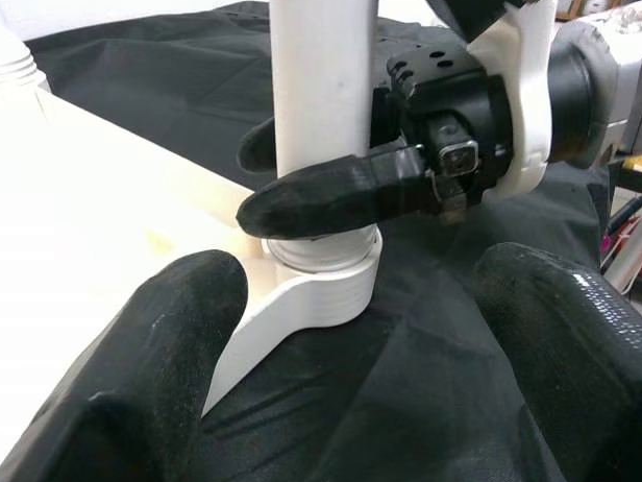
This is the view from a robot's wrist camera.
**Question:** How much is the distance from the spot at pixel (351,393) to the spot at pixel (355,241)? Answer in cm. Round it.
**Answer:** They're about 6 cm apart.

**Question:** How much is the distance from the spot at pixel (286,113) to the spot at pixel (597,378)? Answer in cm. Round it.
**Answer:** They're about 12 cm apart.

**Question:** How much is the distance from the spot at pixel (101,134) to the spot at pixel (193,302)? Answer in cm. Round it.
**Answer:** They're about 23 cm apart.

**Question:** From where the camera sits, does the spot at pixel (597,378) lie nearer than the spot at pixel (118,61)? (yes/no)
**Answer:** yes

